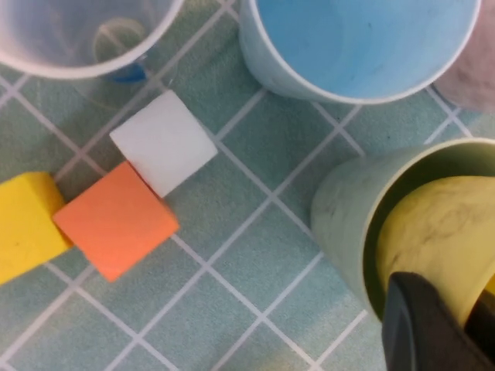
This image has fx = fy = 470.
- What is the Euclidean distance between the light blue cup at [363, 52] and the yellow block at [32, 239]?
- 16.3 centimetres
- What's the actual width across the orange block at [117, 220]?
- 3.6 centimetres
